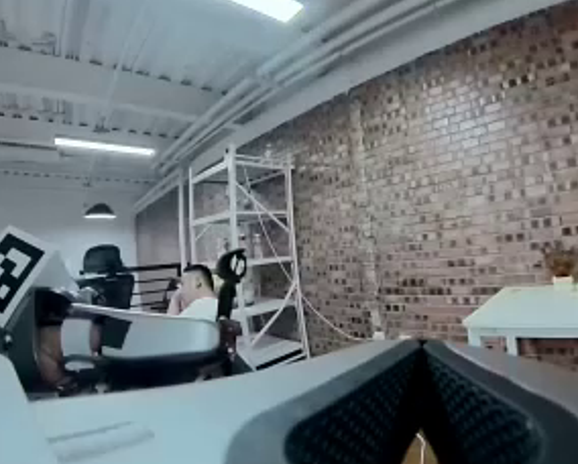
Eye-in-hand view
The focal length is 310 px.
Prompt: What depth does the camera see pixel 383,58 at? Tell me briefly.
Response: That's 2.07 m.

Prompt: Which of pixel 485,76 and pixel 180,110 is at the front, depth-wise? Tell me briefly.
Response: Pixel 485,76 is nearer.

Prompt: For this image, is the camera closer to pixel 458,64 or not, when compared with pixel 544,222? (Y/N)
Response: N

